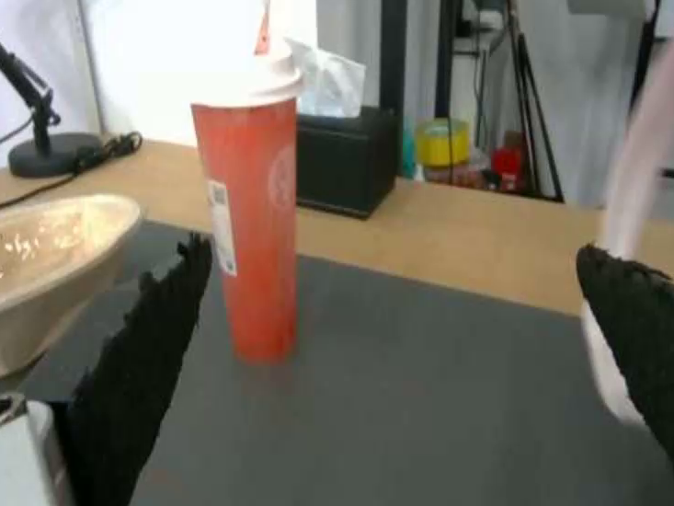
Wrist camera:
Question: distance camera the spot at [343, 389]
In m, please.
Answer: That's 0.358 meters.

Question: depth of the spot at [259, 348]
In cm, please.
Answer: Its depth is about 37.8 centimeters.

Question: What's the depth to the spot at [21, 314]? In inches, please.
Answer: Close to 13.9 inches.

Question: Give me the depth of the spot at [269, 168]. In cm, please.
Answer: 32.5 centimeters from the camera.

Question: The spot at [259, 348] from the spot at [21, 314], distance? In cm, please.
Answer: Roughly 18.1 centimeters in a straight line.

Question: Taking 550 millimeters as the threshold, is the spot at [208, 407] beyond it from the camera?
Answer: No.

